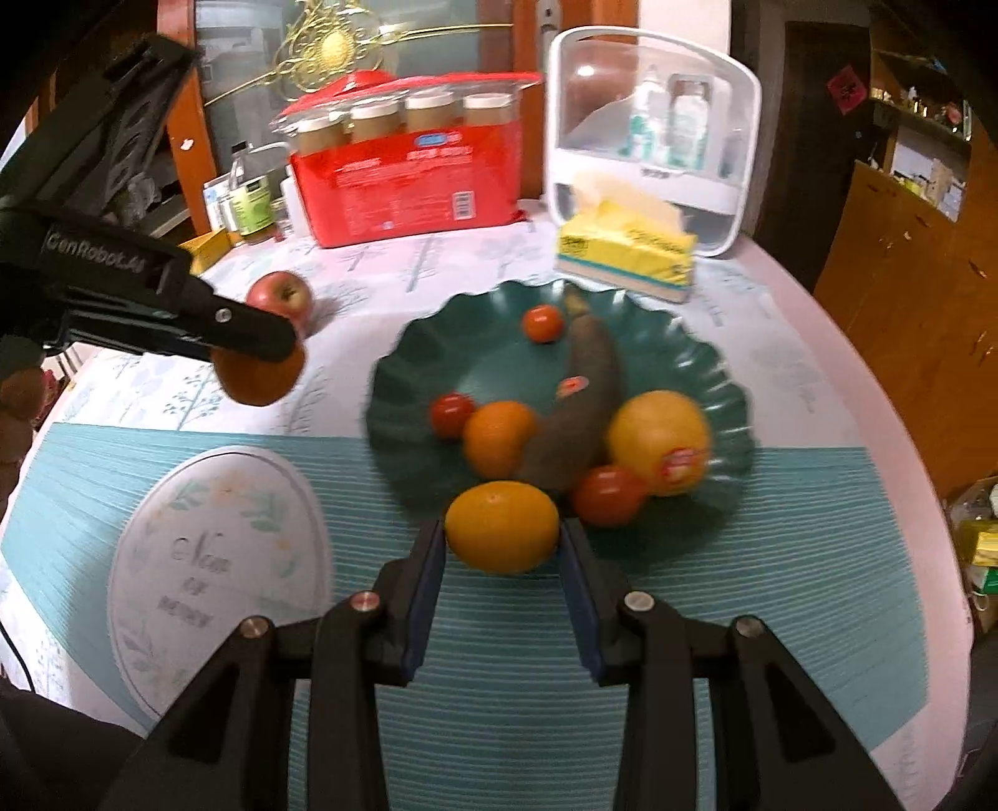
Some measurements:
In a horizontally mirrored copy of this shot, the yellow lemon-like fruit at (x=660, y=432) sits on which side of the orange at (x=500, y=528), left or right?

left

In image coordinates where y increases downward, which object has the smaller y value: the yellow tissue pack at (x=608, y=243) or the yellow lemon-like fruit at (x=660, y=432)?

the yellow tissue pack

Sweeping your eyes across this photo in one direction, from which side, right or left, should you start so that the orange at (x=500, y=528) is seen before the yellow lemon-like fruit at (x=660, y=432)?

left

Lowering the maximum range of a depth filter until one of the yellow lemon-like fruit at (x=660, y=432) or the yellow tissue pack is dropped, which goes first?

the yellow tissue pack

